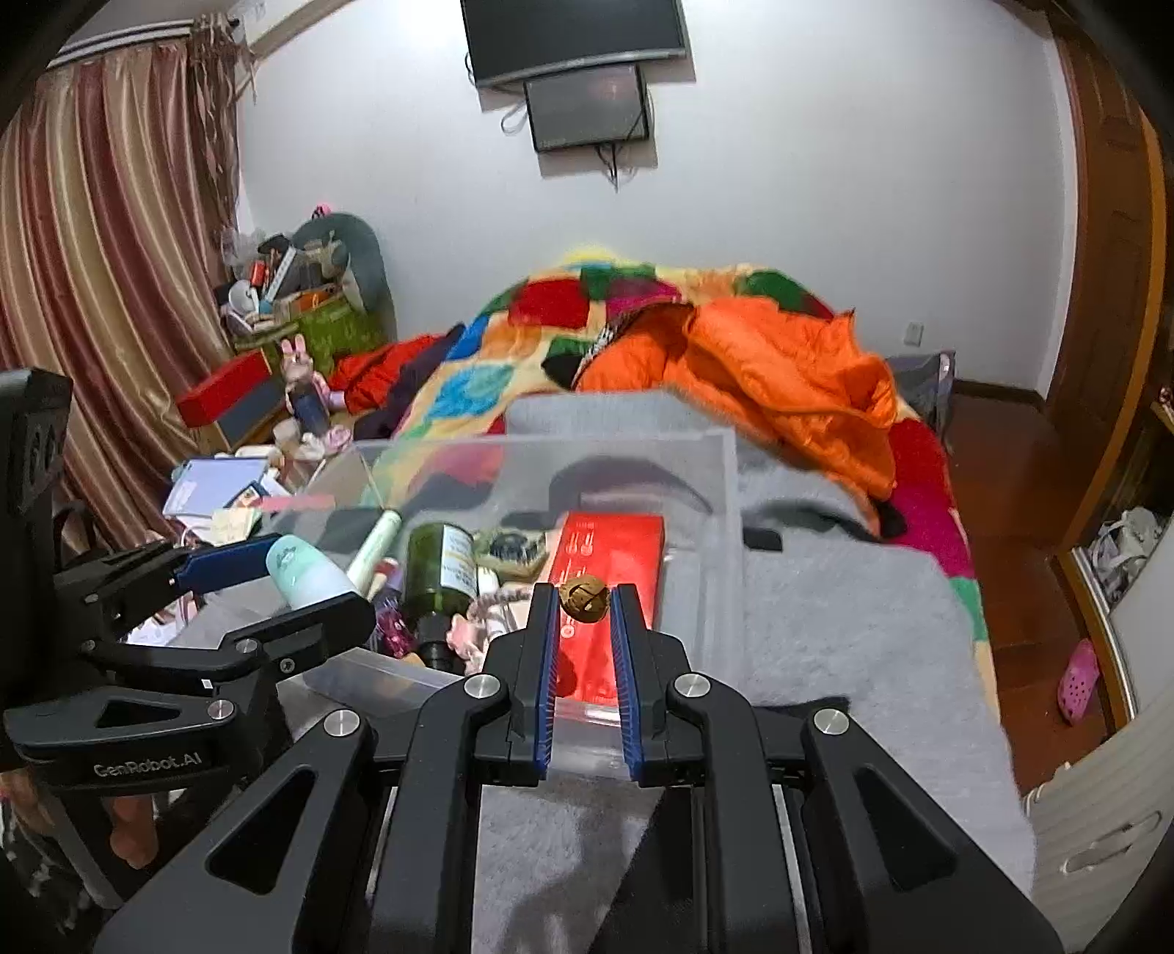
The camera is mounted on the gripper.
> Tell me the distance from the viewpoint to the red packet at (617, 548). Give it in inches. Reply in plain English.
The red packet at (617, 548) sits 9.3 in from the camera.
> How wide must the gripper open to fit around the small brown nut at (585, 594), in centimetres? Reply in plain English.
From the image, the width of the small brown nut at (585, 594) is estimated at 1.3 cm.
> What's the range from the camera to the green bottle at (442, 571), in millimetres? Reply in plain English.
Looking through the camera, the green bottle at (442, 571) is about 220 mm away.
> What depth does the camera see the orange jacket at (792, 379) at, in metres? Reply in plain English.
From the viewpoint of this photo, the orange jacket at (792, 379) is 0.409 m away.
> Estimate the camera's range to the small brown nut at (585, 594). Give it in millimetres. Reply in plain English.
From the viewpoint of this photo, the small brown nut at (585, 594) is 118 mm away.
